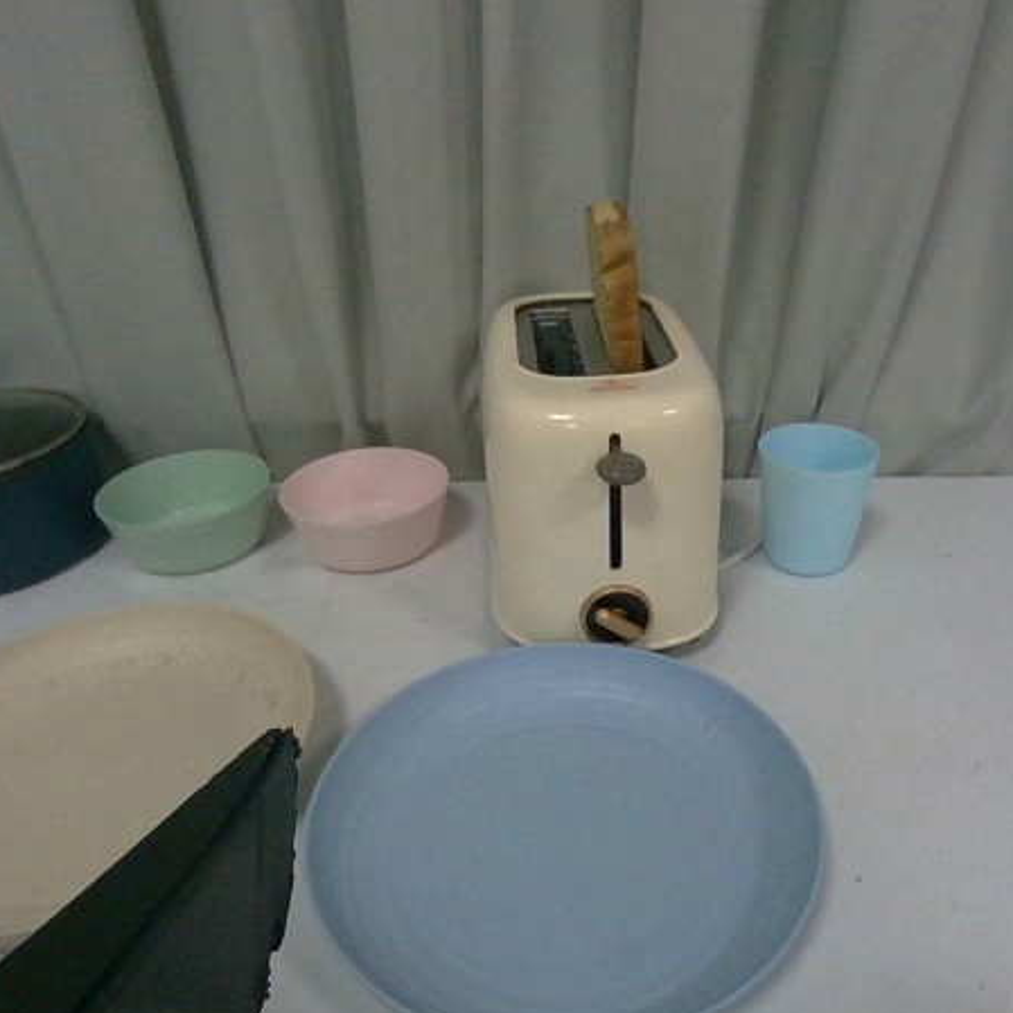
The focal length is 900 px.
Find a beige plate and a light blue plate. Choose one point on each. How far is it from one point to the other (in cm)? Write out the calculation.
Beige plate: pixel (16, 774), depth ≈ 45.0 cm
Light blue plate: pixel (567, 835), depth ≈ 41.0 cm
Offset across the image ≈ 27.8 cm
Depth offset = 45.0 − 41.0 = 4.0 cm
Distance = √(offset across the image² + depth offset²) = √(27.8² + 4.0²) = 28.1 cm
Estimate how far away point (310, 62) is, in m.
0.551
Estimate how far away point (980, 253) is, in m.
0.606
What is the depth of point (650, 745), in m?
0.455
